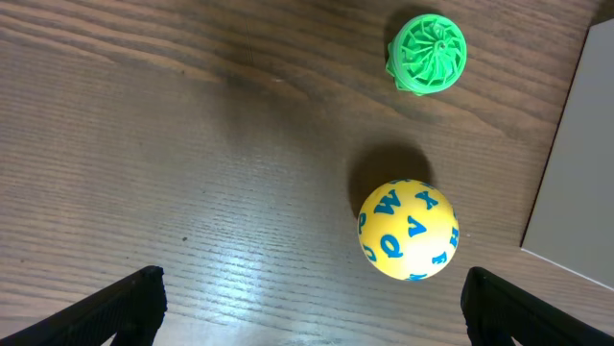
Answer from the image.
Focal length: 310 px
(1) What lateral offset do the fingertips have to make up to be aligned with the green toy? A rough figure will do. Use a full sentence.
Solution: The side offset from the fingertips to the green toy works out to 3 inches right.
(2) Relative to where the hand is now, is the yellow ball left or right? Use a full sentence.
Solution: To center on the yellow ball, the arm must translate right.
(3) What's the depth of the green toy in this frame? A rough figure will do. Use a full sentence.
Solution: Seen from the camera, the green toy lies at a depth of 8 inches.
